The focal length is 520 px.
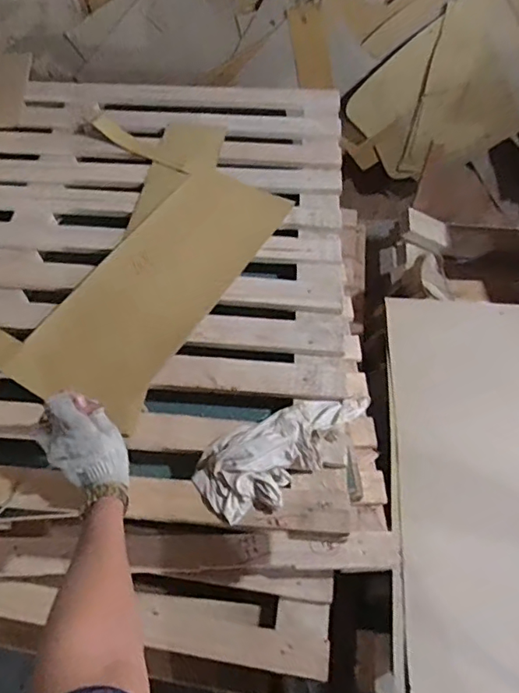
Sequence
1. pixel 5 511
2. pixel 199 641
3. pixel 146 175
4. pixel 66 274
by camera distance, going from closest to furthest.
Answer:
pixel 5 511 < pixel 199 641 < pixel 66 274 < pixel 146 175

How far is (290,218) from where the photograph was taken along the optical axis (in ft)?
3.061

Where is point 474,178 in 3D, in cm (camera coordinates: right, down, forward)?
(73.9, -58.0, 183.2)

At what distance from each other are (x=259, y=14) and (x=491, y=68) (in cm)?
66.7

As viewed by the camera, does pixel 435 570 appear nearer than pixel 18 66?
Yes

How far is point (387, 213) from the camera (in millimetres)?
1881

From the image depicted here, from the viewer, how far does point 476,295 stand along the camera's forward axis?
1.125 meters

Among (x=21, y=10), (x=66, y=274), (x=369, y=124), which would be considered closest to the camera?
(x=66, y=274)

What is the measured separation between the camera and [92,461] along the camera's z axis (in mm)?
626

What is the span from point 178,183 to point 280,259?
0.779 ft

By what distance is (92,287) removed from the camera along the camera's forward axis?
32.73 inches

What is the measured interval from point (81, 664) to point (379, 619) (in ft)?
2.033

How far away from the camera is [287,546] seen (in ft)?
2.511

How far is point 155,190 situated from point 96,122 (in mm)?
230

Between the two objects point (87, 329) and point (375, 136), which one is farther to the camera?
point (375, 136)

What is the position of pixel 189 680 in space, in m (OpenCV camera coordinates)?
(-0.109, 0.516, 0.806)

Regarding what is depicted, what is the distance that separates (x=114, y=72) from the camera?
59.50 inches

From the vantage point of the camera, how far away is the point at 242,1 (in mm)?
1389

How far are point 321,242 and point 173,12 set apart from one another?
941mm

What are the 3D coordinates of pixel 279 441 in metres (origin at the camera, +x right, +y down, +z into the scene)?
(0.026, 0.125, 0.691)

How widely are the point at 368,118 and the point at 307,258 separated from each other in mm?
946

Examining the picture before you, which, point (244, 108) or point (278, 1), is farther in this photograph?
point (278, 1)

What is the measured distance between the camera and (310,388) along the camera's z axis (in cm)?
75.2
